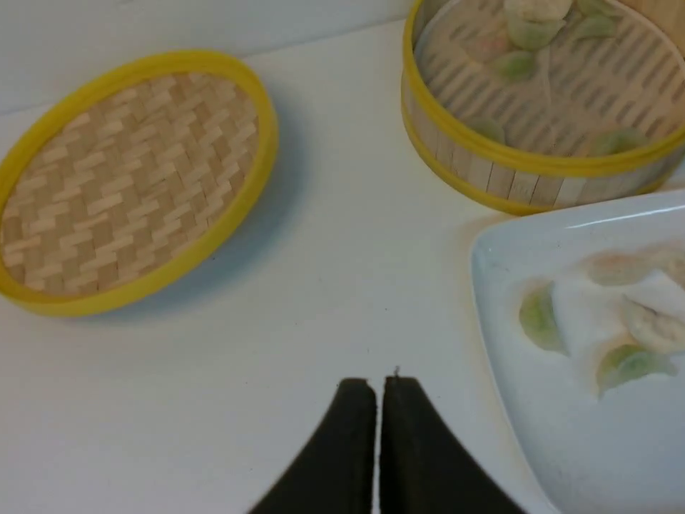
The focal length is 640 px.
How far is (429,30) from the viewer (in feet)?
1.927

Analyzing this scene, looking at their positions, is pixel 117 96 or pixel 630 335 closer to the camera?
pixel 630 335

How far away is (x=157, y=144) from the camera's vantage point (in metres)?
0.550

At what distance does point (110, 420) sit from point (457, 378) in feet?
0.811

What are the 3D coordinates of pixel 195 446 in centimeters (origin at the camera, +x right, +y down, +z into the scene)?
(-10.1, 13.1, 44.7)

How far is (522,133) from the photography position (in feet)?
1.756

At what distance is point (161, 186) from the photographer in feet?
1.720

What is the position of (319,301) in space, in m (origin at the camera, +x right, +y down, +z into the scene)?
(-0.018, 0.035, 0.497)

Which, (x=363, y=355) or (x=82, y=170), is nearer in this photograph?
(x=363, y=355)

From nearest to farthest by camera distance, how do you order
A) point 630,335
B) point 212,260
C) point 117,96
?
point 630,335, point 212,260, point 117,96

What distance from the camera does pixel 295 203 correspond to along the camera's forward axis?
0.544 meters

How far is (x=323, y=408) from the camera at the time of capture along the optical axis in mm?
456

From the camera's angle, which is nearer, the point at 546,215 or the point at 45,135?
the point at 546,215

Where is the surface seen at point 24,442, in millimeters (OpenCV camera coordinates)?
(-220, 129, 454)

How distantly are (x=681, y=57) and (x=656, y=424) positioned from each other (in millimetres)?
330

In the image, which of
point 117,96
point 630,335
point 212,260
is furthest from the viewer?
point 117,96

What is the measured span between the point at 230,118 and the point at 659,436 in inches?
15.55

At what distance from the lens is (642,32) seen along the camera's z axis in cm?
58.4

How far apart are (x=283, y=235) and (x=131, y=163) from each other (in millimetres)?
144

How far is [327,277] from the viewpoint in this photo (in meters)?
0.508

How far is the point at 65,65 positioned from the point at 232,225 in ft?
0.876

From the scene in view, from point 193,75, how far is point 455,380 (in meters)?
0.339

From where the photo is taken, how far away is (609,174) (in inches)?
18.89
